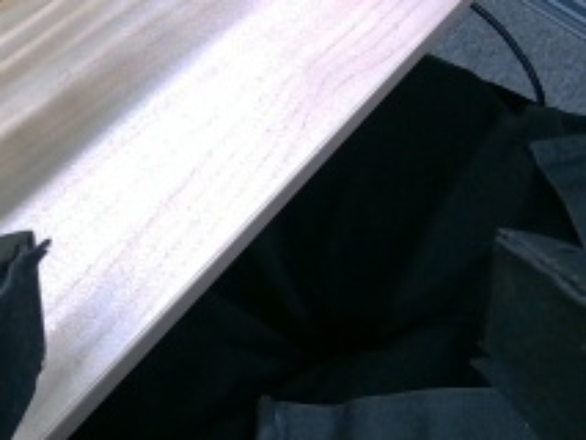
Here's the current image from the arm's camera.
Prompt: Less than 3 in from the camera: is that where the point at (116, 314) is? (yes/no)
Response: no

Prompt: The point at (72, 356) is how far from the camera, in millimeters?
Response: 108

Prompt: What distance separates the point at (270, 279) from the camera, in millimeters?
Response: 288

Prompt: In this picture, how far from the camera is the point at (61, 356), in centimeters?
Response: 10.8

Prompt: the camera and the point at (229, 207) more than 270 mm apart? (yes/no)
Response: no

